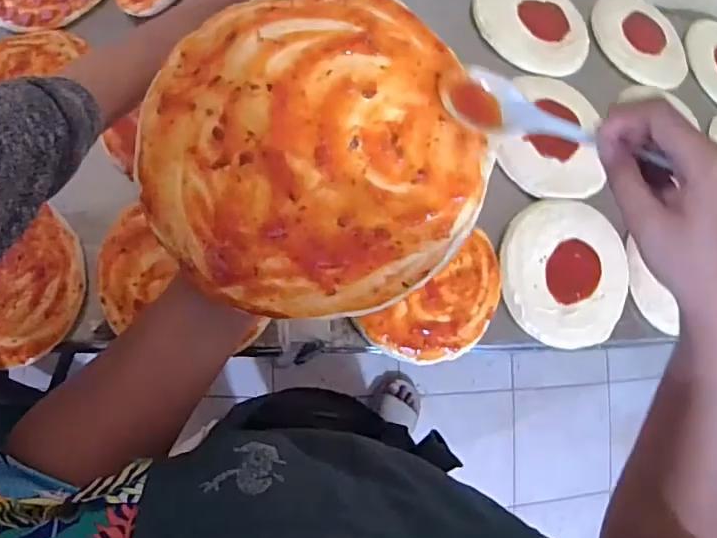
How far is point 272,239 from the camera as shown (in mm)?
337

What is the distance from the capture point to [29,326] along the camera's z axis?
59.0 centimetres

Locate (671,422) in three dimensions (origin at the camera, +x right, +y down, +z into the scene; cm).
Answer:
(19.9, 9.8, 34.5)

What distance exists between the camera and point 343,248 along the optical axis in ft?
1.12

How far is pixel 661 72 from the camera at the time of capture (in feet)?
3.02

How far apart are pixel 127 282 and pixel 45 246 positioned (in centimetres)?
10.7

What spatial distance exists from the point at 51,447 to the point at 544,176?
0.71 meters

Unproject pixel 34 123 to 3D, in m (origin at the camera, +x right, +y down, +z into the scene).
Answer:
(-0.214, -0.096, 0.359)

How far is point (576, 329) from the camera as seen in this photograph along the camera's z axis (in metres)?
0.78

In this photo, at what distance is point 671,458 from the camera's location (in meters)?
0.34

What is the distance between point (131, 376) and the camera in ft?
1.11

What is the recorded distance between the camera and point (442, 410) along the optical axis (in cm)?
145.9

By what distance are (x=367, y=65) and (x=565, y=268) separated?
0.55m

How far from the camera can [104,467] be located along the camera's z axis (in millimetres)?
322

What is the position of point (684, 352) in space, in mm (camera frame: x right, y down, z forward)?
(196, 51, 330)
